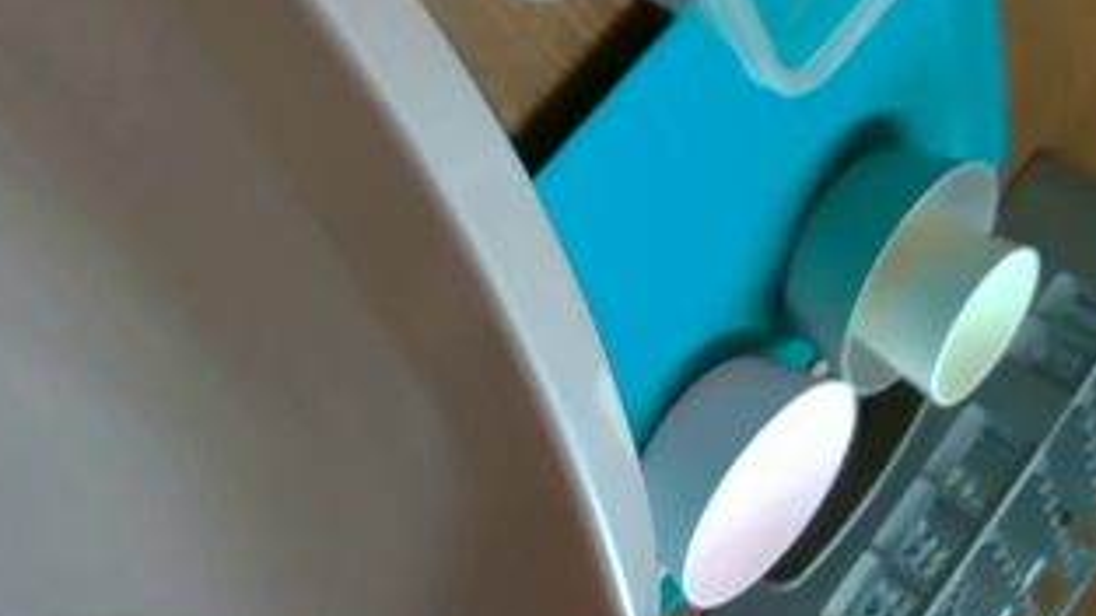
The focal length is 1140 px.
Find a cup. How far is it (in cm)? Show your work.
Position in the image: (754, 435)
Endpoints: (672, 571), (797, 376)
Apparent size = √((797 − 672)² + (571 − 376)²) = 232 px
Real size ≈ 9.7 cm
Depth = focal length × real size ÷ apparent size = 1140 × 9.7 ÷ 232 = 47.7 cm
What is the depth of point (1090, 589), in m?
1.20
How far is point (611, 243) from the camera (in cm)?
41.3
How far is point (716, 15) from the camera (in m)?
0.23
